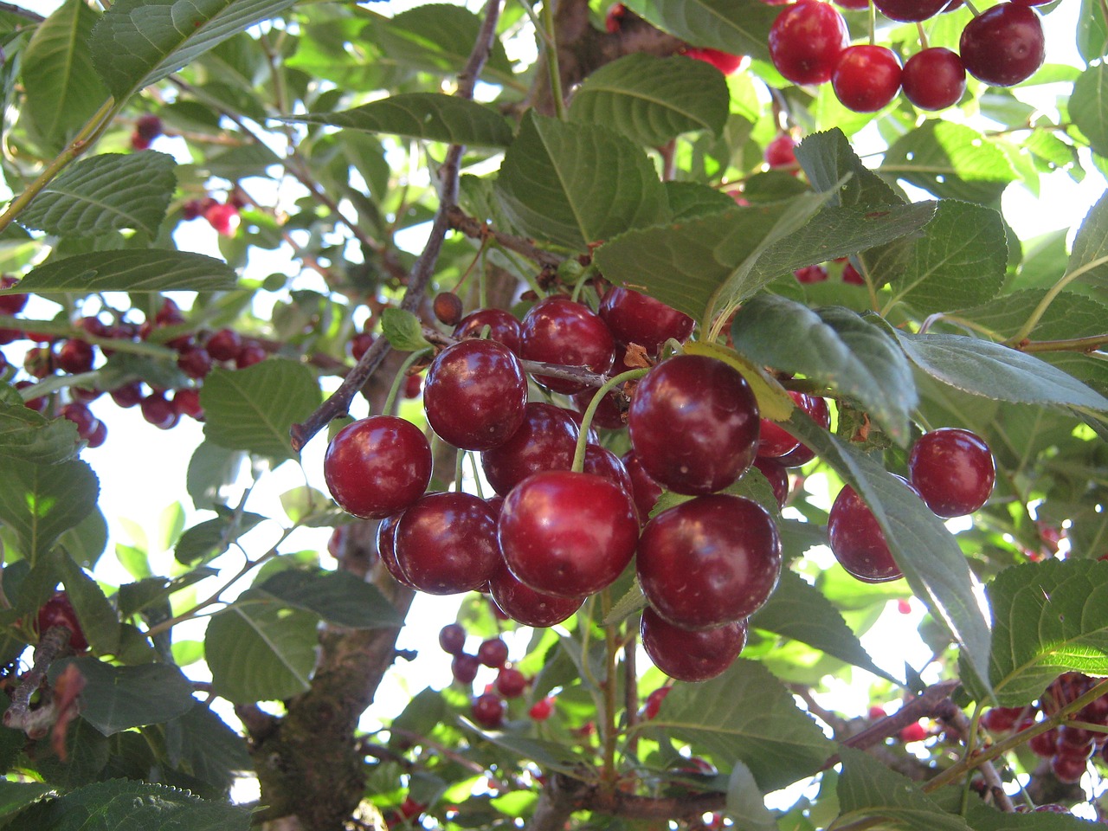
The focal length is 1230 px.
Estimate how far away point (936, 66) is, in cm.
34.2
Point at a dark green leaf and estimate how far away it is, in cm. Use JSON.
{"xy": [423, 119], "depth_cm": 28.5}
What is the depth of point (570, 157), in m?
0.246
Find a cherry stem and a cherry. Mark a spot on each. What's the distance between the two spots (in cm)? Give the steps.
Cherry stem: pixel (593, 411), depth: about 19.0 cm
Cherry: pixel (709, 561), depth: about 17.5 cm
Gap in the image plane: about 2.7 cm
Depth gap = 19.0 - 17.5 = 1.5 cm
Distance = sqrt(gap in the image plane^2 + depth gap^2) = sqrt(2.7^2 + 1.5^2) = 3.1 cm
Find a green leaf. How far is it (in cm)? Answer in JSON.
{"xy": [911, 542], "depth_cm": 16.1}
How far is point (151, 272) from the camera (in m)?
0.253
